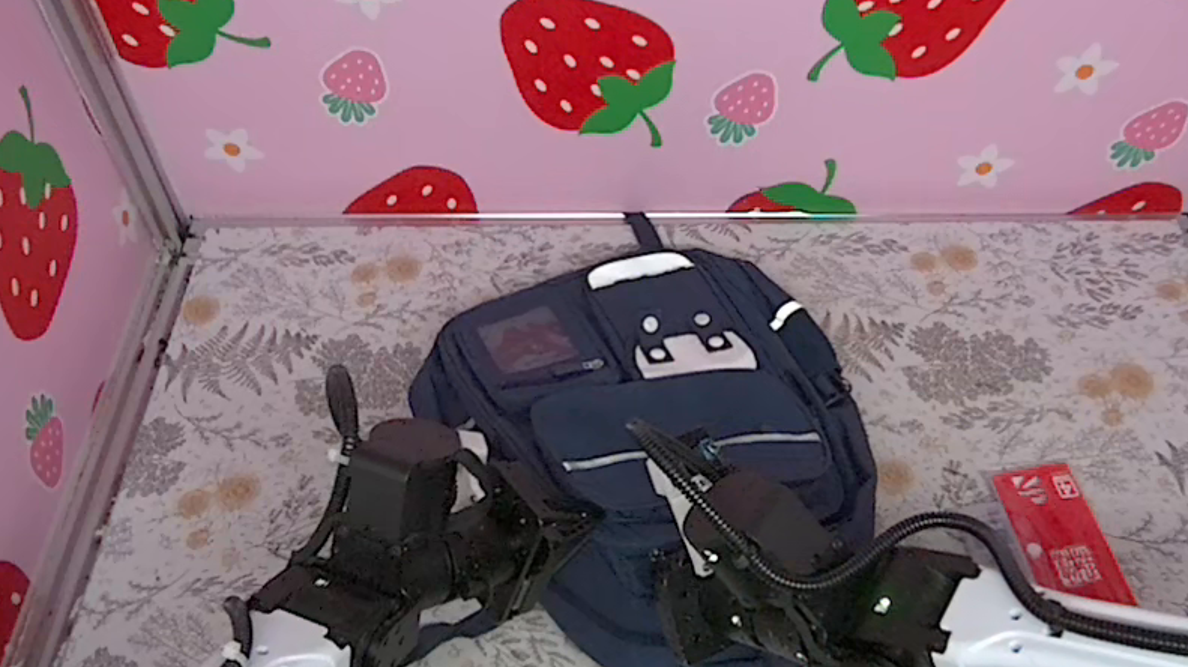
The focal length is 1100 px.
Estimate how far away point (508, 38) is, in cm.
110.6
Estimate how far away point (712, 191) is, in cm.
125.5
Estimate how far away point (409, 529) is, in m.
0.672
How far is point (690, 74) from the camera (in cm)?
114.1
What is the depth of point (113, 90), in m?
1.110
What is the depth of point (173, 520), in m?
1.005
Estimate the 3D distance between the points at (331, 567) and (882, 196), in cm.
81.4
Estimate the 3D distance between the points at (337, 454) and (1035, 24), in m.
0.818
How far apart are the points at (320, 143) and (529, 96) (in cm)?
23.7
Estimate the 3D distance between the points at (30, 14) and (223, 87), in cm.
18.4
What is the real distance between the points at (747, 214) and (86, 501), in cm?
76.4
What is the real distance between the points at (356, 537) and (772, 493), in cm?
25.3
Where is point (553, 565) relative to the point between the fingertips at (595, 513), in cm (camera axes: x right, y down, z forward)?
-2.8, 2.8, -5.9
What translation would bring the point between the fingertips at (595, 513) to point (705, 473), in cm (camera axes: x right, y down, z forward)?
7.7, -4.6, -12.2
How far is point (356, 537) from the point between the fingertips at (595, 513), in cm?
22.6
